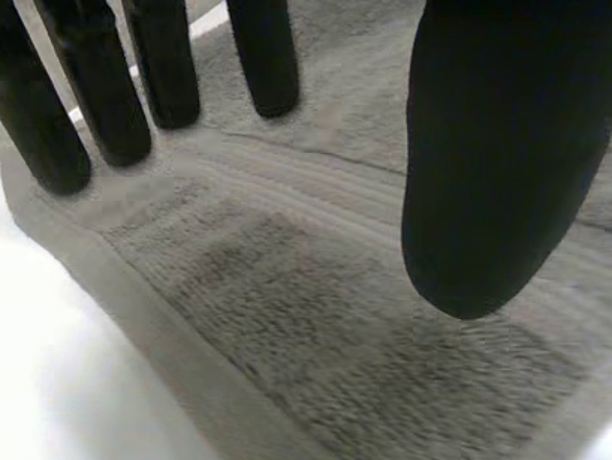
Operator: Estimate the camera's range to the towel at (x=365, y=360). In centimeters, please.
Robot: about 15 centimeters
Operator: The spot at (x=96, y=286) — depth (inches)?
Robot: about 9 inches
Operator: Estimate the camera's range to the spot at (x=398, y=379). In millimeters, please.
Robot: about 143 millimeters
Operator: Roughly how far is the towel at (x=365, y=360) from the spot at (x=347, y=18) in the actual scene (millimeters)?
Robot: about 235 millimeters
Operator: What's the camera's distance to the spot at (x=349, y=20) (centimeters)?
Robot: about 33 centimeters
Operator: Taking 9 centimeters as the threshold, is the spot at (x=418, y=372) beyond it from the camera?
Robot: yes
